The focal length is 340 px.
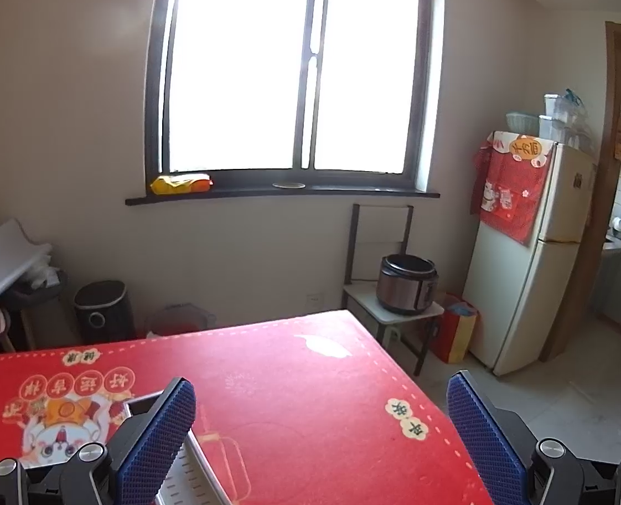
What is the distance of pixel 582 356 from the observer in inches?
73.87

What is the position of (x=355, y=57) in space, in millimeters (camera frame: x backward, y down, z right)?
(-1524, -993, 219)

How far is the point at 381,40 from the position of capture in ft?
5.032

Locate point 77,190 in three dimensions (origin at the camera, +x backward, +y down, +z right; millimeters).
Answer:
(-1136, -276, -938)

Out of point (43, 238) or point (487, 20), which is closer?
point (43, 238)

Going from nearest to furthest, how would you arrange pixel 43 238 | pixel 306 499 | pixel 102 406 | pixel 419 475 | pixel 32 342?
pixel 306 499 < pixel 419 475 < pixel 102 406 < pixel 32 342 < pixel 43 238

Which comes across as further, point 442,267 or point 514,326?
point 442,267

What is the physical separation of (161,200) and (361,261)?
3.358 feet

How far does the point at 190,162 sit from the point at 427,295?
1.211 meters

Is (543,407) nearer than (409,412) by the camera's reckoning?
No

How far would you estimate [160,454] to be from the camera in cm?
8.2

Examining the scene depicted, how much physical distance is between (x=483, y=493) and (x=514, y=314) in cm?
144.5

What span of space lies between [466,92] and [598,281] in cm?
239.7

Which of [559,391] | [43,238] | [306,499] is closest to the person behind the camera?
[306,499]

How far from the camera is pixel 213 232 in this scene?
1422mm

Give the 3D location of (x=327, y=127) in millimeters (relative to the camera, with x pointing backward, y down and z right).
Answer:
(-1609, -620, 83)

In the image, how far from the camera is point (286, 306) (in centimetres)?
169.8

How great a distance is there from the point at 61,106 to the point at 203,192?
737 millimetres

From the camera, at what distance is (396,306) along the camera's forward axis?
4.887 ft

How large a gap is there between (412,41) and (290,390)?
1.853 metres

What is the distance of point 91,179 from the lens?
45.33 inches

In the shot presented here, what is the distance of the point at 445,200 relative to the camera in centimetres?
184.4

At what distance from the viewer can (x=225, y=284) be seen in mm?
1524
